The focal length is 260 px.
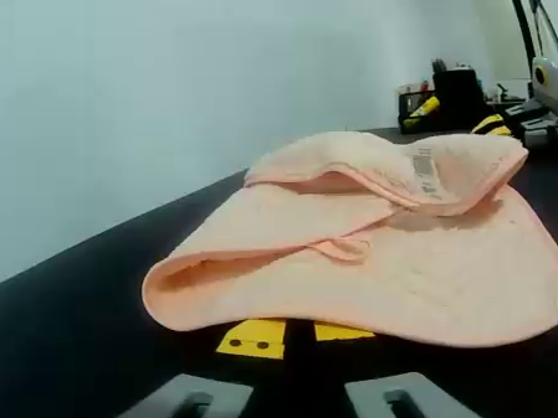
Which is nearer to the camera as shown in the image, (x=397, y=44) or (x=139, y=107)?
(x=139, y=107)

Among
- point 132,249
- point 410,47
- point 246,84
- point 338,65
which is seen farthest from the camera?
point 410,47

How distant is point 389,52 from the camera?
1.081m

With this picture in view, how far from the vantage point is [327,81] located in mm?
791

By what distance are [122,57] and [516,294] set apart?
2.034 feet

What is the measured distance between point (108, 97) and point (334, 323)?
0.520 meters

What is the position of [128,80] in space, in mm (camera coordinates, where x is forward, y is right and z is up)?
(408, -301, 246)

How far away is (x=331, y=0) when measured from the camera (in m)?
0.775

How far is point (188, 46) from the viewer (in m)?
0.478

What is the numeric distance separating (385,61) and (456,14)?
1334mm

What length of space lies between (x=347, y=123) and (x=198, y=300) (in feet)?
2.855

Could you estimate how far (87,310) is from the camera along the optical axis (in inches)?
6.54

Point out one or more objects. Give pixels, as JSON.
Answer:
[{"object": "black tabletop", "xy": [45, 308]}, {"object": "small white label", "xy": [426, 175]}, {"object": "peach terry-cloth towel", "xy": [393, 258]}]

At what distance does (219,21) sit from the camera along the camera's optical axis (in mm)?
514

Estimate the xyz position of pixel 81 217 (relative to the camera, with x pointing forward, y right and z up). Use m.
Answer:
(0.380, -0.362, -0.021)

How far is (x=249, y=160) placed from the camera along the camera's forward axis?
0.623 meters

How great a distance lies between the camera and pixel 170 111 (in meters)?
0.481

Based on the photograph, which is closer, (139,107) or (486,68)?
(139,107)
